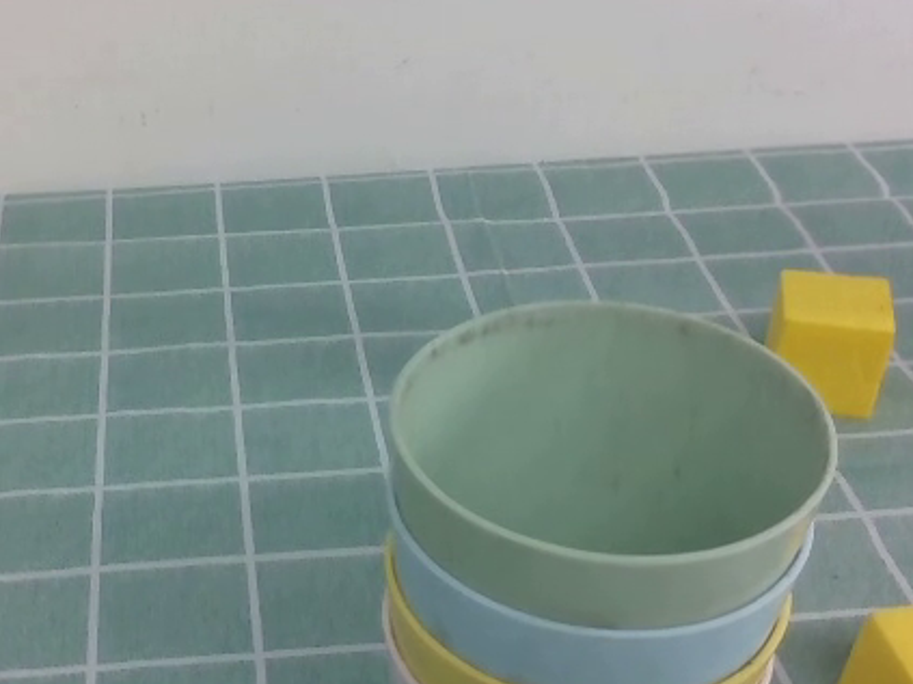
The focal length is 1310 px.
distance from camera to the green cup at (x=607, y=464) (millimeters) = 296
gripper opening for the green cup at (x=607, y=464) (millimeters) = 80
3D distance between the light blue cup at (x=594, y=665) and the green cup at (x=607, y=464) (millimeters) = 70
